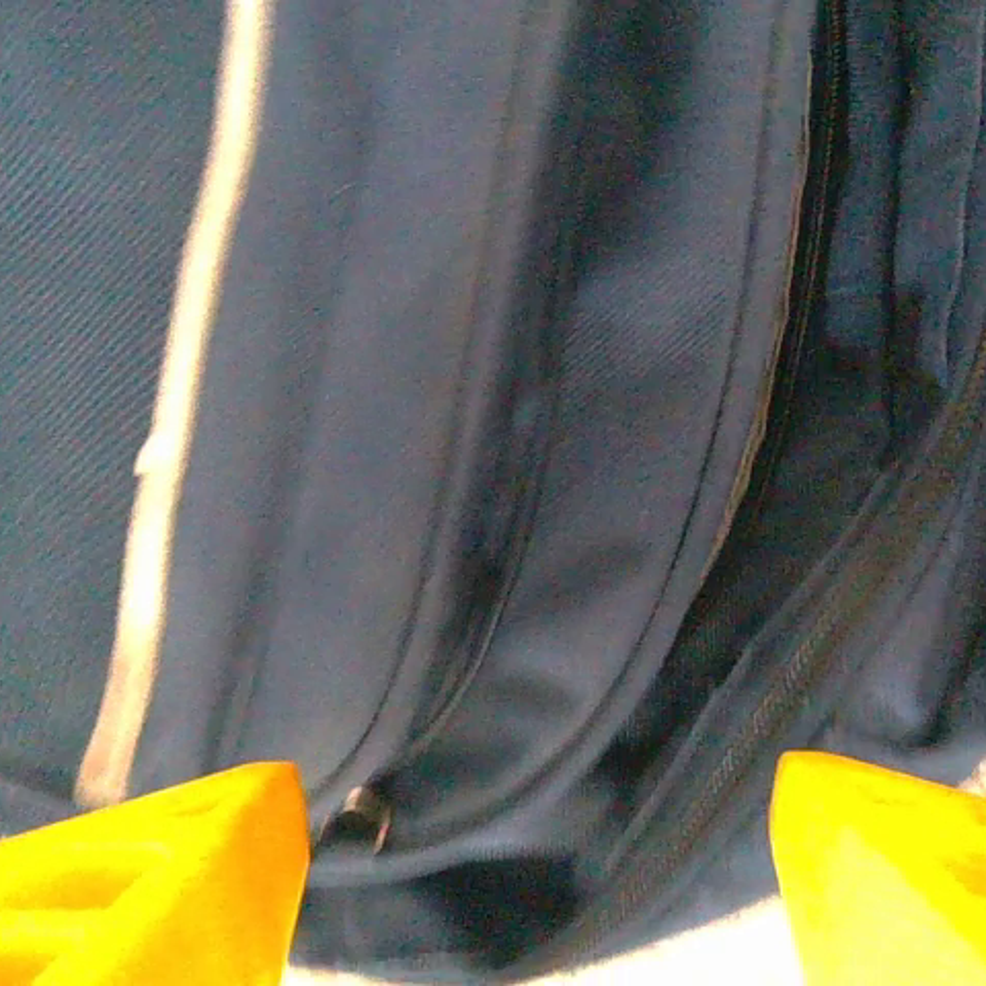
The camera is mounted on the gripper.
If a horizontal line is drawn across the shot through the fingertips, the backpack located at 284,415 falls above it.
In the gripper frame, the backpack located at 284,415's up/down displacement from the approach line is 3.0 centimetres up.
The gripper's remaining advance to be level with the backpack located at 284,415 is 4.7 centimetres.
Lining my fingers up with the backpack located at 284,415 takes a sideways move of 3.9 centimetres to the left.
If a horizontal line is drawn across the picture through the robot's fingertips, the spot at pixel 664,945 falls below it.
